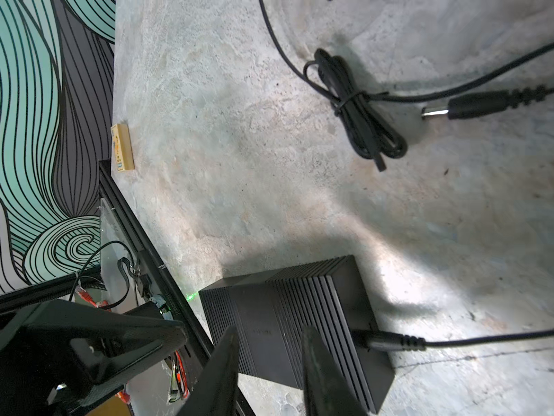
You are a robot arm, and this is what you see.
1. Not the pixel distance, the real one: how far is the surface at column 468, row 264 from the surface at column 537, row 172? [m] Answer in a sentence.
The distance from the surface at column 468, row 264 to the surface at column 537, row 172 is 0.040 m.
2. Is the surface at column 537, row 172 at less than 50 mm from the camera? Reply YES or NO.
NO
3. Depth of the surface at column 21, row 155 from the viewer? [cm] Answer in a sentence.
The surface at column 21, row 155 sits 35.3 cm from the camera.
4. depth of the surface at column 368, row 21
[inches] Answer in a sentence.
Along the camera's viewing axis, the surface at column 368, row 21 is 4.4 in out.
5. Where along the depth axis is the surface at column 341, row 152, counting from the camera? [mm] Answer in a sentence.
In this image, the depth of the surface at column 341, row 152 is roughly 130 mm.
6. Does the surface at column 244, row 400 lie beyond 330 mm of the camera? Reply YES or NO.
NO
